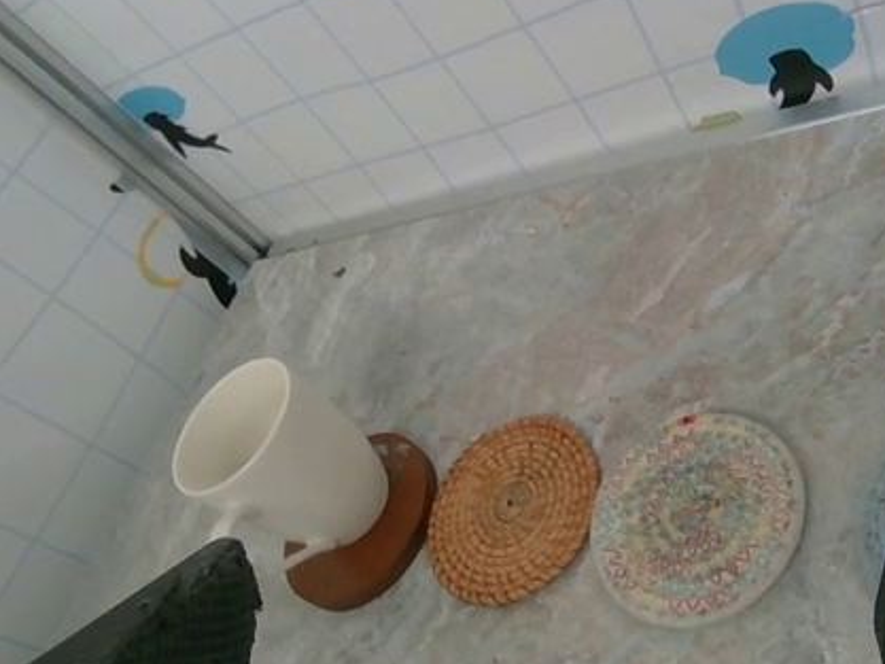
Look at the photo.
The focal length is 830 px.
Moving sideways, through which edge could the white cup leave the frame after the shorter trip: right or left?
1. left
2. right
1. left
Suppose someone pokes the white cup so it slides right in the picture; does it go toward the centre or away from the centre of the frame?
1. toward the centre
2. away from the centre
1. toward the centre
